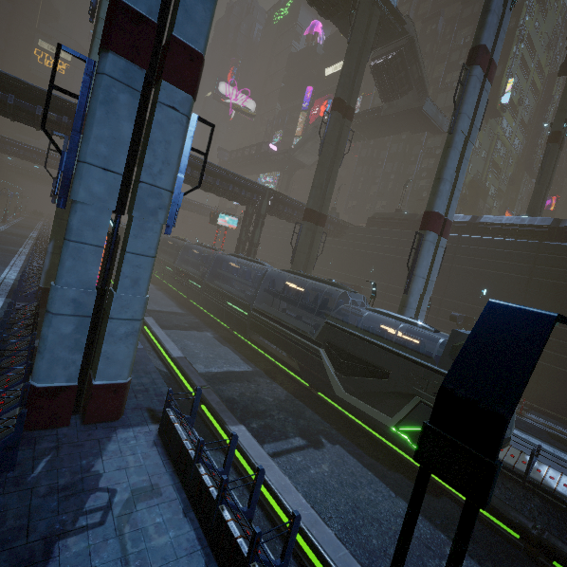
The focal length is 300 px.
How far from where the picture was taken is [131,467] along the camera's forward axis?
7.21 m

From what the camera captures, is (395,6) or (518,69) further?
(518,69)

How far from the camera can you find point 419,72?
102ft

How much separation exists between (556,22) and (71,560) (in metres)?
77.3

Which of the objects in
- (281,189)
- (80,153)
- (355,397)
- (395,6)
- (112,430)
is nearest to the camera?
(80,153)

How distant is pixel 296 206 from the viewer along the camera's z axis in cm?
3268

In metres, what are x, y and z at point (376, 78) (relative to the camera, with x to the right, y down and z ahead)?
(10.11, -22.11, 32.22)

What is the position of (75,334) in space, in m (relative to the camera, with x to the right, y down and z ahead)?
(-5.10, 1.25, 7.61)

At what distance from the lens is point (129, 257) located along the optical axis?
7.99 meters

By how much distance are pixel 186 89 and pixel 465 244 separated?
27088 millimetres

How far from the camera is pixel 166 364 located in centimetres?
1539

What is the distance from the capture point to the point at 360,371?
13053 mm

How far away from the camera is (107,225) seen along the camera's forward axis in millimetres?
7553

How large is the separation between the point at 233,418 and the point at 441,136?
149 ft

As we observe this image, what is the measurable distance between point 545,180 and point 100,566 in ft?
117

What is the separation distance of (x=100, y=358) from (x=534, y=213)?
33016mm

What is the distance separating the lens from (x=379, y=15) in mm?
27034

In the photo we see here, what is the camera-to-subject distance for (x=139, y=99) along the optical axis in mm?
7810

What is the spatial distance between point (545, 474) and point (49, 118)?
104 ft

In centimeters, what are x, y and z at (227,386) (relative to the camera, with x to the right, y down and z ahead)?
(-274, 505, 1502)

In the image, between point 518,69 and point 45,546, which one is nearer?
point 45,546

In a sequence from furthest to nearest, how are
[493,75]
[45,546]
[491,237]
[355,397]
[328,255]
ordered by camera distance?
[328,255], [491,237], [493,75], [355,397], [45,546]
